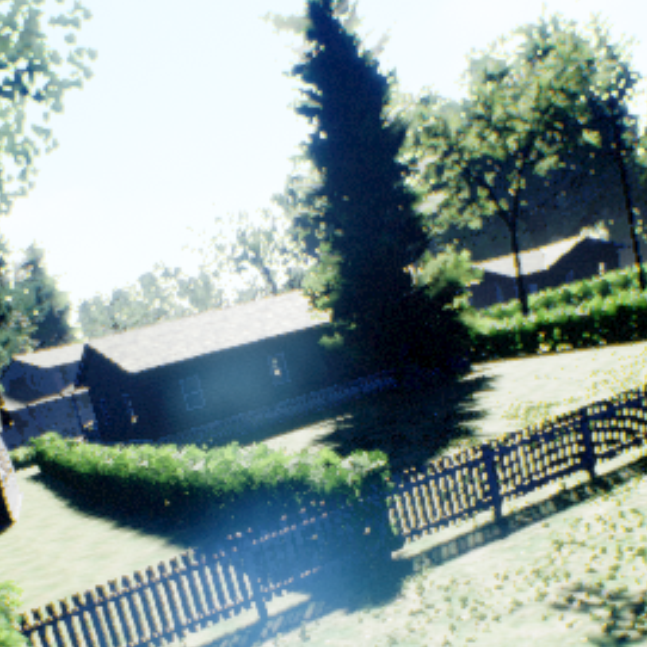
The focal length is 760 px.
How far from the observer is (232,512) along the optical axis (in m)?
16.5

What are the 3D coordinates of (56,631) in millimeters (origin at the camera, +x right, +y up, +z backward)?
(-3779, -4313, -9830)

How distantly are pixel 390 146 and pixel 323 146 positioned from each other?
3.81 metres

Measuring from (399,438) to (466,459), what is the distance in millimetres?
11868

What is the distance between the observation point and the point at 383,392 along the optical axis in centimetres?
4301

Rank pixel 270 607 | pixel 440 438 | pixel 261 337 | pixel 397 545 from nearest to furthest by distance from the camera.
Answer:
1. pixel 270 607
2. pixel 397 545
3. pixel 440 438
4. pixel 261 337

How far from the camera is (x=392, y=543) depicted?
12.7 m

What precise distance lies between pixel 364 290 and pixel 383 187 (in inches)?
193

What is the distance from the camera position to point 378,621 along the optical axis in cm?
1018

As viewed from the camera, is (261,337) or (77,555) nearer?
(77,555)

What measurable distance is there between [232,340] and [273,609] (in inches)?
1094

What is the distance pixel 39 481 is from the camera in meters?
41.7

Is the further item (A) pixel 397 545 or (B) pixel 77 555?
(B) pixel 77 555

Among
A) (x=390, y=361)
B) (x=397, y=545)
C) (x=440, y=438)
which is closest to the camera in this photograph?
(x=397, y=545)

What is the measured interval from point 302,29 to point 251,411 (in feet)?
61.0

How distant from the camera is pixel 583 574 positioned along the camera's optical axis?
1038 centimetres

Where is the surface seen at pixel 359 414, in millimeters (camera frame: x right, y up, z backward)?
(1534, -4388, -35615)

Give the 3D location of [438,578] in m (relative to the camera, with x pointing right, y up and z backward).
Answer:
(1.74, -3.95, -11.41)

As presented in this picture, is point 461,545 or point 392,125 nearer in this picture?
point 461,545

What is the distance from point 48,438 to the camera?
144ft

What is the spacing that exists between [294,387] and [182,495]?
20.7 meters

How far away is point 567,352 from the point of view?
132 ft

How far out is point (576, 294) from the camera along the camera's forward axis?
75.7 metres
